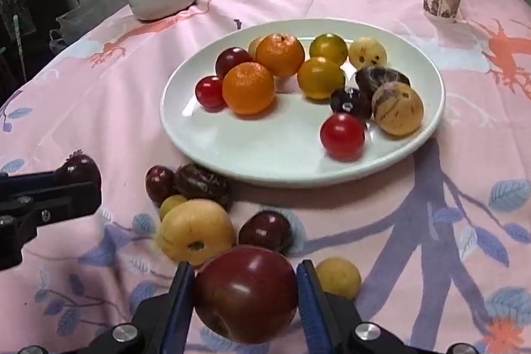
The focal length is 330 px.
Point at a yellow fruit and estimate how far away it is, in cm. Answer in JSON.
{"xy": [196, 232], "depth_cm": 19.0}
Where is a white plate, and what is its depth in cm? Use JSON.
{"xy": [279, 153], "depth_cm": 25.7}
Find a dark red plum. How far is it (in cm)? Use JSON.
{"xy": [247, 293], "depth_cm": 11.1}
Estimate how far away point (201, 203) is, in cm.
20.1
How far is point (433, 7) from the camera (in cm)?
37.4
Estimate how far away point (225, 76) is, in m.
0.31
